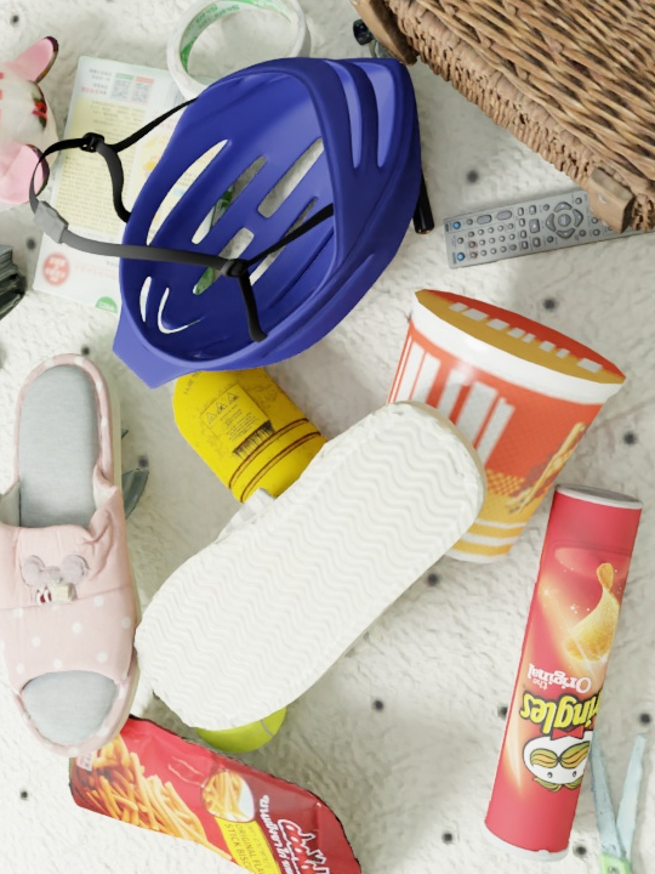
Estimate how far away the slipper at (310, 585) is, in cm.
64.2
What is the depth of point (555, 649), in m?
0.629
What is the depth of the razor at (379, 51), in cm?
69.4
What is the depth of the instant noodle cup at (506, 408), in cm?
64.0
